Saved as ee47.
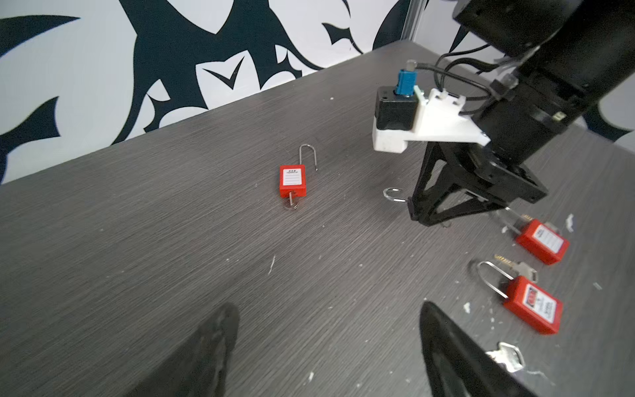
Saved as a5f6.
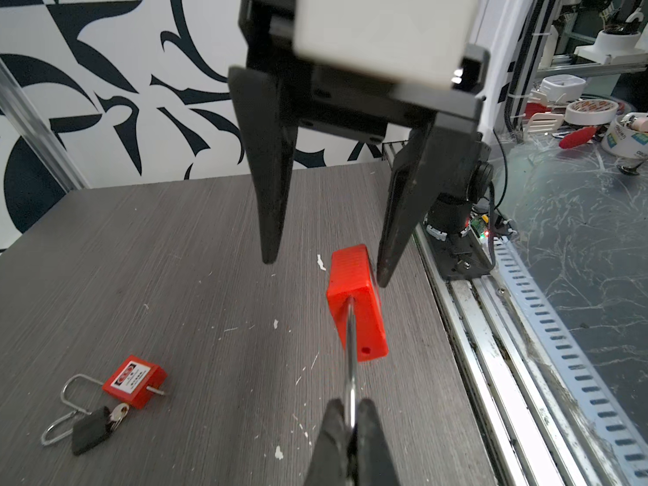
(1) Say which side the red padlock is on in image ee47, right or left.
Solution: Right.
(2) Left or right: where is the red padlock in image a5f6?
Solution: Left.
